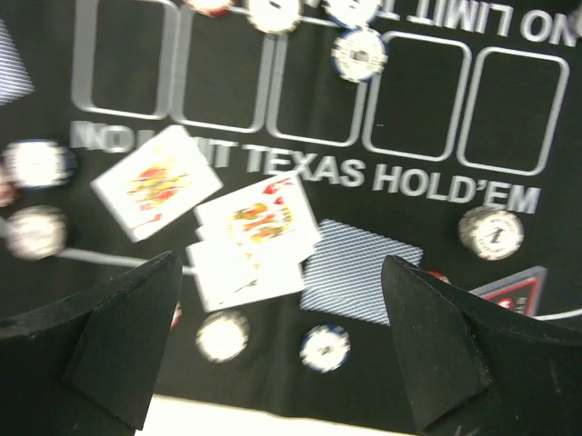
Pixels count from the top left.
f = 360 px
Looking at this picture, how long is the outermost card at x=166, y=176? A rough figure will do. 94 mm
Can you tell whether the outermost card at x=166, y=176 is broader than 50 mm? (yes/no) Yes
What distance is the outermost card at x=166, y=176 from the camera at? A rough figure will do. 302 mm
